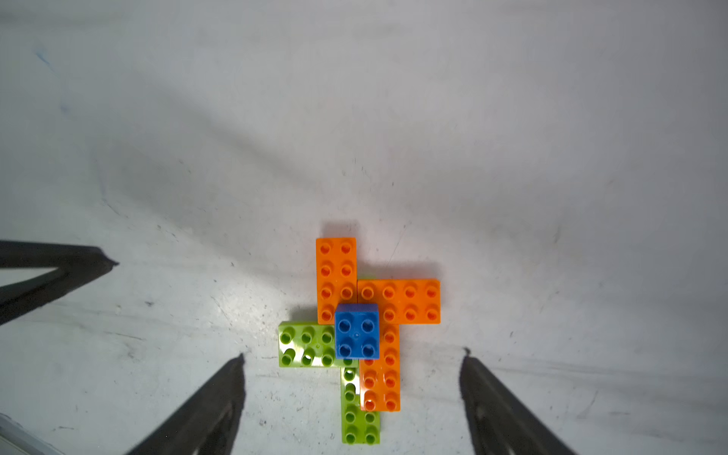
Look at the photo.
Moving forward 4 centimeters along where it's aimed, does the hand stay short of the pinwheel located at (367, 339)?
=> yep
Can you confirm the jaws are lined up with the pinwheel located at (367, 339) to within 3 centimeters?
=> nope
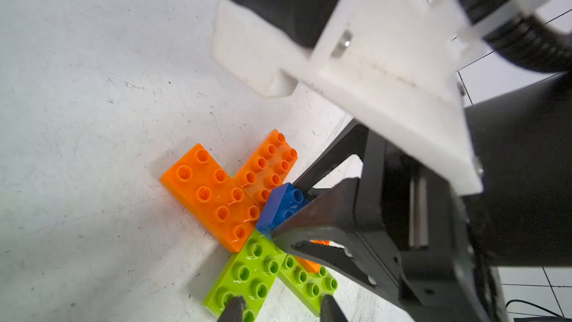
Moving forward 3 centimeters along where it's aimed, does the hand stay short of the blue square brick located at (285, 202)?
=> yep
